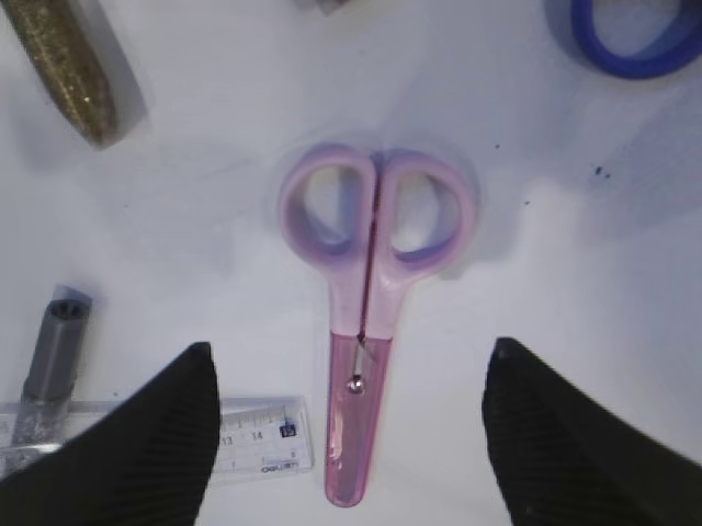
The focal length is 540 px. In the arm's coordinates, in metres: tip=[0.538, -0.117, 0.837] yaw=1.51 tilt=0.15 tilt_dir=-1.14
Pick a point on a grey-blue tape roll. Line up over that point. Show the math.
Grey-blue tape roll: pixel (636, 37)
Going straight down, the gripper lands at: (362, 276)
Gap right in the picture: about 0.062 m
Gap up in the picture: about 0.062 m
Picture right, in the arm's axes = (cos(yaw), sin(yaw)) = (cos(1.51), sin(1.51)) = (0.061, 0.998)
Picture up, in the arm's axes = (-sin(yaw), cos(yaw)) = (-0.998, 0.061)
Move = gap right * picture right + gap up * picture up = 0.062 * (0.061, 0.998) + 0.062 * (-0.998, 0.061) = (-0.058, 0.066) m
Goal = tip + move = (0.538, -0.117) + (-0.058, 0.066) = (0.480, -0.051) m
Distance to move = sqrt((-0.058)^2 + 0.066^2) = 0.088 m
Already lined up (within 0.02 m)? 0.088 >= 0.02, so no
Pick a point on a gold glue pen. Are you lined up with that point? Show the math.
Gold glue pen: pixel (66, 66)
Going straight down, the gripper lands at: (362, 276)
Gap right in the picture: about -0.070 m
Gap up in the picture: about 0.055 m
Picture right, in the arm's axes = (cos(yaw), sin(yaw)) = (cos(1.51), sin(1.51)) = (0.061, 0.998)
Picture up, in the arm's axes = (-sin(yaw), cos(yaw)) = (-0.998, 0.061)
Move = gap right * picture right + gap up * picture up = -0.070 * (0.061, 0.998) + 0.055 * (-0.998, 0.061) = (-0.059, -0.067) m
Goal = tip + move = (0.538, -0.117) + (-0.059, -0.067) = (0.479, -0.184) m
Distance to move = sqrt((-0.059)^2 + (-0.067)^2) = 0.089 m
Lined up (within 0.02 m)? 0.089 >= 0.02, so no
